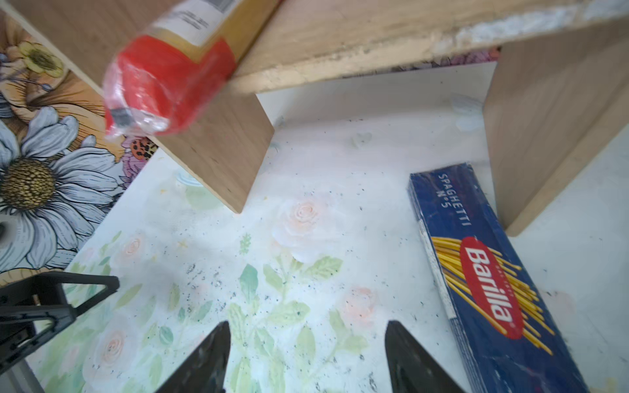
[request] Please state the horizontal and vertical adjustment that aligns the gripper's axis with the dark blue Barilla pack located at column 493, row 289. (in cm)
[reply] Right 16 cm; down 6 cm
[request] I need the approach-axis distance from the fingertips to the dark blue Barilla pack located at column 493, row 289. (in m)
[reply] 0.08 m
